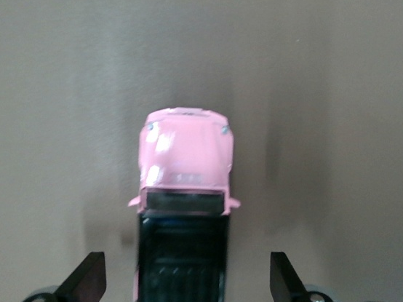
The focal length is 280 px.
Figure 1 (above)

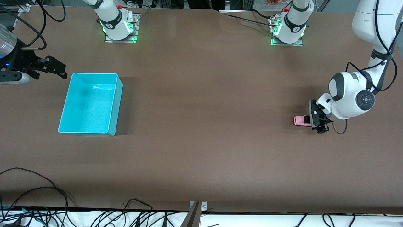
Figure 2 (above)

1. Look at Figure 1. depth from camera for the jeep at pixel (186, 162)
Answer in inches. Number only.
5.7
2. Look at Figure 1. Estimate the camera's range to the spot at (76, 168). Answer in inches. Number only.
6.7
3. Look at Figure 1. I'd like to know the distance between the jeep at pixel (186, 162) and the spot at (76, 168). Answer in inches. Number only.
2.8
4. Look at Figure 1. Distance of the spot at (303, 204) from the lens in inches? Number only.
7.1
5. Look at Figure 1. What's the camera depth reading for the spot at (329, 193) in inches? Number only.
7.2
